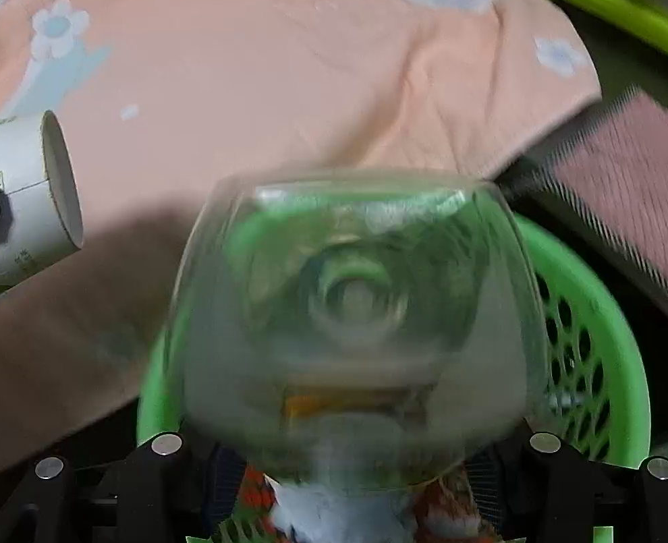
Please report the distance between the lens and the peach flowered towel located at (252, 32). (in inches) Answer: The depth is 13.6 in.
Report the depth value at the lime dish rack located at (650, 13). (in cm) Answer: Estimated at 23.1 cm.
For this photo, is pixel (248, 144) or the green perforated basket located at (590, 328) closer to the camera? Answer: Should be the green perforated basket located at (590, 328).
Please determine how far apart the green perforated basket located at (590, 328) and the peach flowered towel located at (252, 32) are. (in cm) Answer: About 37.5 cm.
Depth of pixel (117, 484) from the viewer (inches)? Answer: Somewhere near 2.5 in.
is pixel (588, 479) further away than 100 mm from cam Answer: nope
